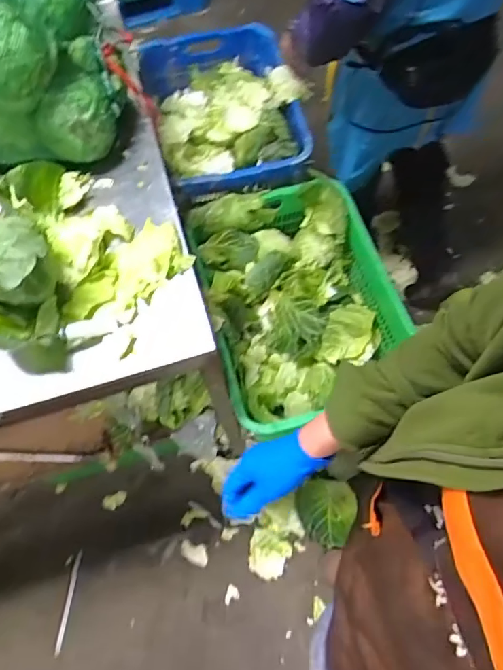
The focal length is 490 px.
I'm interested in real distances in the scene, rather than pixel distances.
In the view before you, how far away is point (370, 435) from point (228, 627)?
3.334 ft

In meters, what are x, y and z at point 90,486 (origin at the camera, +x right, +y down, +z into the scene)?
(-0.471, 0.444, 1.421)

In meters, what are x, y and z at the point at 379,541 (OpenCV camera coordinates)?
(0.140, 0.226, 0.531)

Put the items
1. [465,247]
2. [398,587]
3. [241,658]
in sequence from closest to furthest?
[398,587] → [241,658] → [465,247]

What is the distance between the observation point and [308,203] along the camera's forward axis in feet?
3.99

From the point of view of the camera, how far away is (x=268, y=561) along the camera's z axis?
1.33 m

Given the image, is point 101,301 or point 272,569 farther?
point 272,569

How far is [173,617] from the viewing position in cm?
129.0

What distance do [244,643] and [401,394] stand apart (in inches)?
42.43

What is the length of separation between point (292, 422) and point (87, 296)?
1.470 ft

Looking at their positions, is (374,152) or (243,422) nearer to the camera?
(243,422)

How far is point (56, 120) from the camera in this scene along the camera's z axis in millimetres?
930

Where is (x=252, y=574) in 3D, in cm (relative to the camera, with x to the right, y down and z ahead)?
(0.3, 65.2, 132.4)

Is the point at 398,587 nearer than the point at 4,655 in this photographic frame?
Yes

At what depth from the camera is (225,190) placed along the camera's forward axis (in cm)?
127.9

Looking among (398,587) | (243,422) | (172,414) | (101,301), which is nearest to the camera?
(398,587)

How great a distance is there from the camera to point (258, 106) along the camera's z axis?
1289mm

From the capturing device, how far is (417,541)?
1.459 feet

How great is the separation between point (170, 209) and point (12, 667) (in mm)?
1244

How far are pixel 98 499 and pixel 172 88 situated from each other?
1322mm

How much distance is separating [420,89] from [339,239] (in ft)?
1.17

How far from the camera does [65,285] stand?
0.88 meters

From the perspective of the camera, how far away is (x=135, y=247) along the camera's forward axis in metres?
0.86
